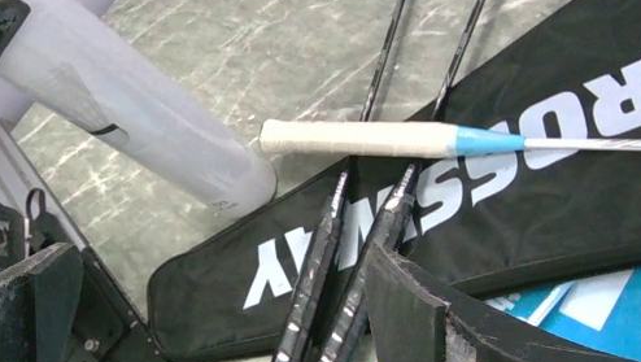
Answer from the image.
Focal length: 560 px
(1) Tell me if the spot at pixel x=47, y=297 is beyond 6 cm from the camera. Format: JSON
Solution: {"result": true}
(2) How much distance separates the camera from the spot at pixel x=206, y=155 in cm? Format: JSON
Solution: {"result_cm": 42.6}
(3) What's the length of the vector from the spot at pixel x=581, y=299 to the spot at pixel x=206, y=155 in cm? Format: JSON
Solution: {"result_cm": 27.1}
(4) From the camera, how far is the spot at pixel x=581, y=299 in cm? Format: JSON
Solution: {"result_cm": 37.4}
(5) camera to the spot at pixel x=456, y=205 distance pls
Report lengths in cm. Format: JSON
Solution: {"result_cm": 42.6}
